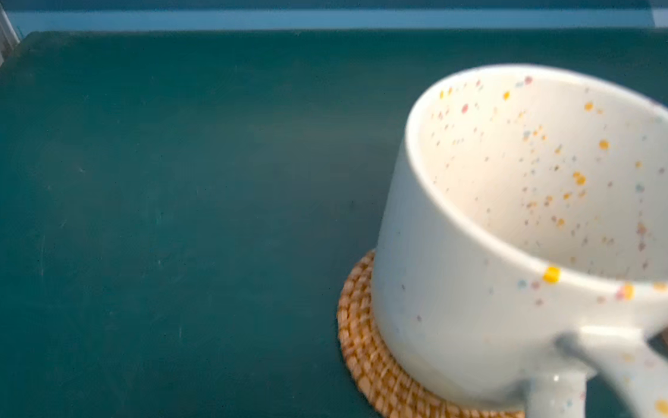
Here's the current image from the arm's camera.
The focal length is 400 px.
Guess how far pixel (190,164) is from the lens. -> The camera is 24.4 cm from pixel (190,164).
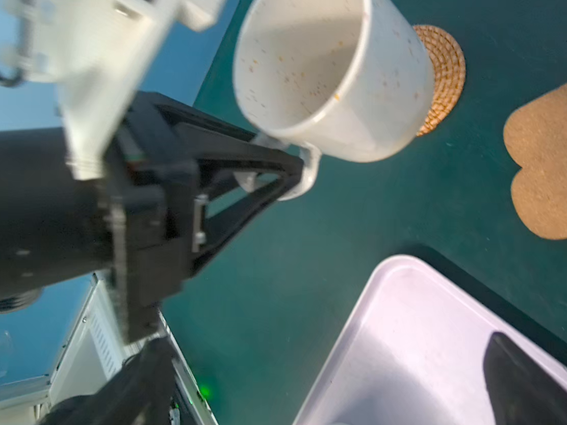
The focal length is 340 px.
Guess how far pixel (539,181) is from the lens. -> The camera is 23.1 cm from pixel (539,181).
